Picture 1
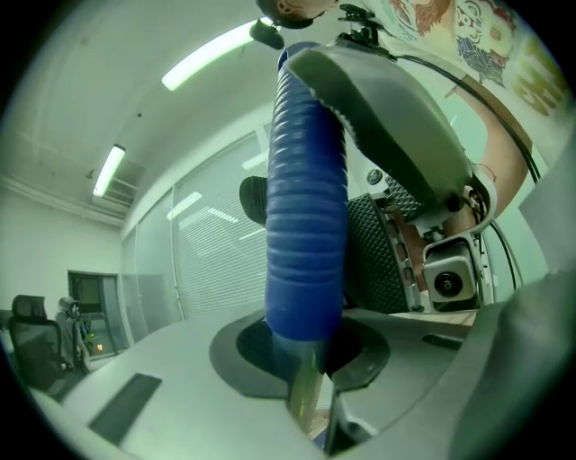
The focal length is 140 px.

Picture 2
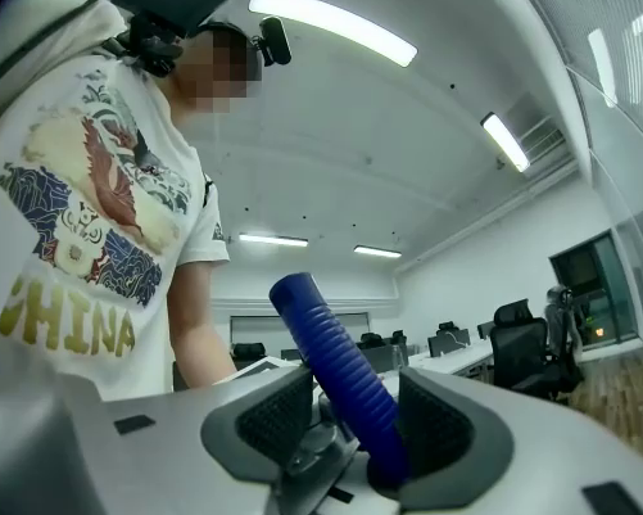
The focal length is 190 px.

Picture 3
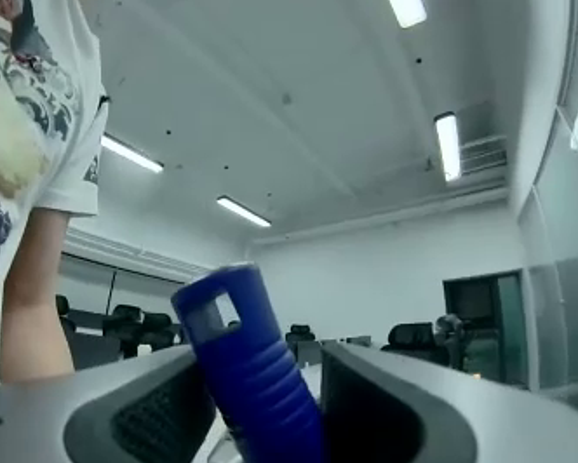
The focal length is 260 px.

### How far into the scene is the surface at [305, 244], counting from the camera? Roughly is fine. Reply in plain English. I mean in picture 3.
Maybe 5.3 m.

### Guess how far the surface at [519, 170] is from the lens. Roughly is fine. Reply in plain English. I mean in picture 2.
The camera is 1.7 m from the surface at [519, 170].

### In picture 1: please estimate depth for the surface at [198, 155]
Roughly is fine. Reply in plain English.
Close to 1.3 m.

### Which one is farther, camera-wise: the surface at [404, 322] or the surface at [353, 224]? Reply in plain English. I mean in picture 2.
The surface at [404, 322] is the more distant one.

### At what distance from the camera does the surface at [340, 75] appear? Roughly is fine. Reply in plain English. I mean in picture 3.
Around 2.6 m.

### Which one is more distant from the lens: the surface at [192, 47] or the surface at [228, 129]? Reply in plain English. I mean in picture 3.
The surface at [228, 129] is further away.

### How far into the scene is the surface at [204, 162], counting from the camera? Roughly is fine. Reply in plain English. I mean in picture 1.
Somewhere near 1.3 m.

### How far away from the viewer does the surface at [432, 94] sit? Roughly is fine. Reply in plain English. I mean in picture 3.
Roughly 2.7 m from the viewpoint.

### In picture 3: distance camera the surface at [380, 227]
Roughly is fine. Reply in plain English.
4.6 m, roughly.

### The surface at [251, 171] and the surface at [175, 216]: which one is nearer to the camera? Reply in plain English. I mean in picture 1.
That would be the surface at [251, 171].

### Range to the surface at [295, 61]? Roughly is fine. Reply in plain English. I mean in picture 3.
Its depth is about 2.4 m.

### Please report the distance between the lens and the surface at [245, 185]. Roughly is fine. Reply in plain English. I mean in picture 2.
Roughly 3.2 m from the viewpoint.

